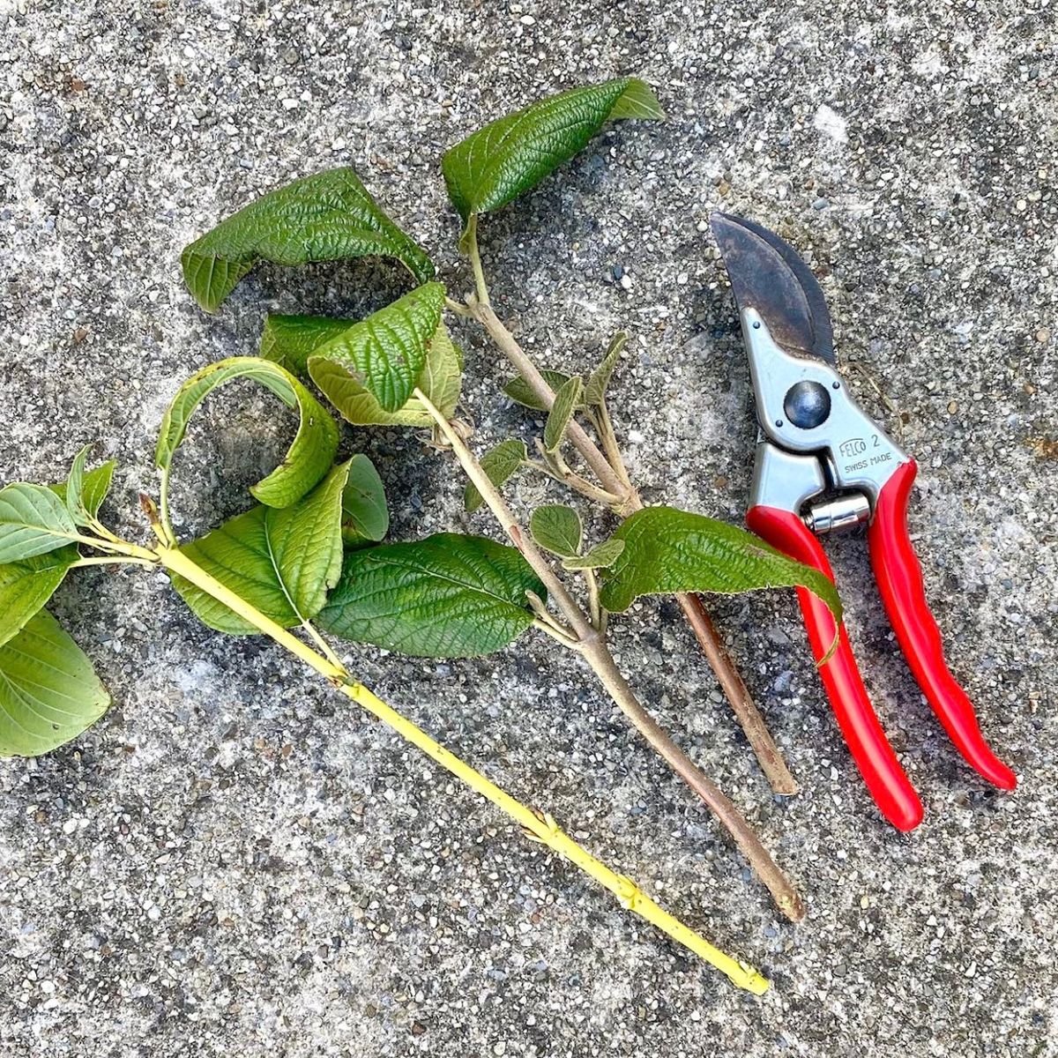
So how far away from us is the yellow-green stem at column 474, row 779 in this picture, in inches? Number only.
20.3
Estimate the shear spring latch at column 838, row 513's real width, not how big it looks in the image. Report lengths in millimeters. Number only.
10
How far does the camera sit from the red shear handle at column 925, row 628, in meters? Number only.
0.519
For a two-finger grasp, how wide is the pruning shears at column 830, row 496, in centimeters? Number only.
5.9
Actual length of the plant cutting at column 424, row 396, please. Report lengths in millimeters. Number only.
293
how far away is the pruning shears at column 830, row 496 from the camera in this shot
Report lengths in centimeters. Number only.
53.0
